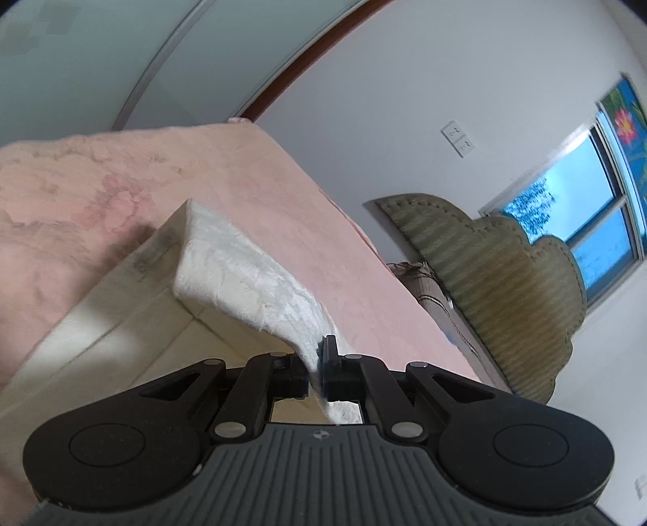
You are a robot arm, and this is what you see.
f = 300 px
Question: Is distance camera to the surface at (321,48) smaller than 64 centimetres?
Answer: Nope

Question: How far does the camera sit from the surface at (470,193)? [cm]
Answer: It's 133.9 centimetres away.

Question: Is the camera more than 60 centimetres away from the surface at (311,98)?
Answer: Yep

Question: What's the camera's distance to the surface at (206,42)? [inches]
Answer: Maybe 25.6 inches.

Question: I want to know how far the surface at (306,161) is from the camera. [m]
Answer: 1.443 metres or so.

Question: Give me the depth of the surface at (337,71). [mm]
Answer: It's 1223 millimetres away.

